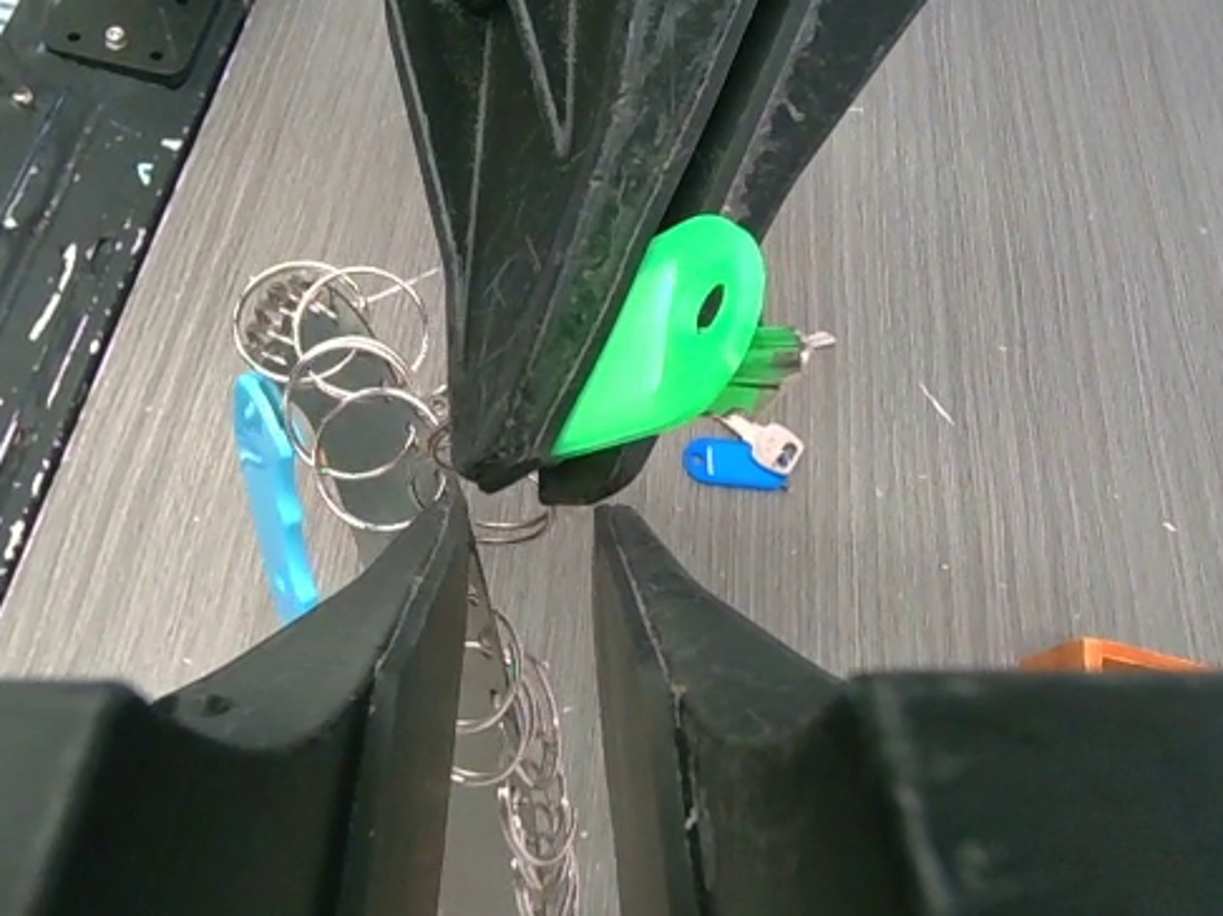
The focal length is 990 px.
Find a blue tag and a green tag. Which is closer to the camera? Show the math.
Blue tag: at (715, 459), depth ≈ 43.7 cm
Green tag: at (693, 308), depth ≈ 9.6 cm
Depths: 9.6 < 43.7
Closer to the camera: green tag
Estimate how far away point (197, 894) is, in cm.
4.4
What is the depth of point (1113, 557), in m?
0.452
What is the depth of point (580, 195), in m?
0.102
